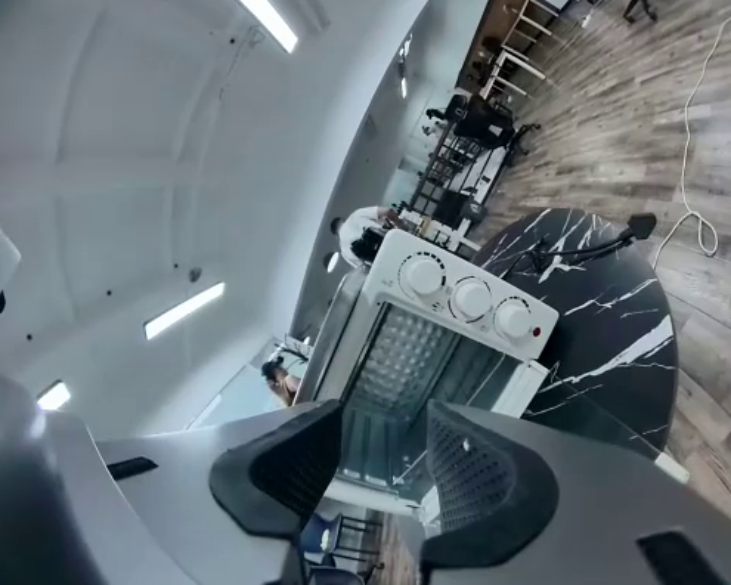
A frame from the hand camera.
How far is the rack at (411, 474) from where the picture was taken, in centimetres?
35 cm
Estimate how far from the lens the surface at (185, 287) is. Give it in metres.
2.86 m
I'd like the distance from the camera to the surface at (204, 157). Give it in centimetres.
232 cm
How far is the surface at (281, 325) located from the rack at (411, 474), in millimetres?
4123 mm
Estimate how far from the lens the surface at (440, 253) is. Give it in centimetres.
23 cm
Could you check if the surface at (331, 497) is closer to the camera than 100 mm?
no
